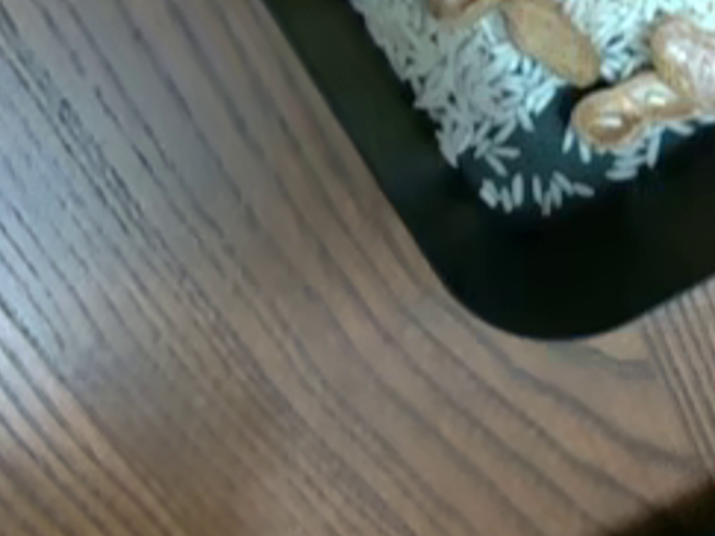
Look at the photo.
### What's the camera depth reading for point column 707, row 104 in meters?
0.184

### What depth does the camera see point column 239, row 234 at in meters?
0.205

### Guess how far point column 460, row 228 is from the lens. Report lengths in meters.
0.188

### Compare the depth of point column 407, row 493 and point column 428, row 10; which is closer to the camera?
point column 428, row 10

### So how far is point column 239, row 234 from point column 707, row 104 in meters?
0.099

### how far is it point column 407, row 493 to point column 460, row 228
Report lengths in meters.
0.075

